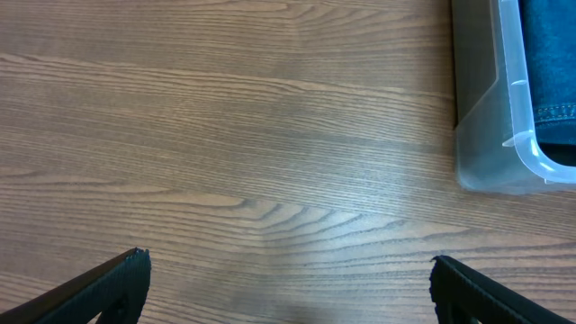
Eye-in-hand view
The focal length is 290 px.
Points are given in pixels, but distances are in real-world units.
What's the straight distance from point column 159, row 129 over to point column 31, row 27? Estimated: 271 mm.
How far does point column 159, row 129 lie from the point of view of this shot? Estimated at 370 mm.
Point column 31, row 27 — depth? Roughly 425 mm.
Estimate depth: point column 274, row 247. 323 mm from the camera.
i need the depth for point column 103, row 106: 383 mm from the camera.
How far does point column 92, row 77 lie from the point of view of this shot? 396 mm, roughly.
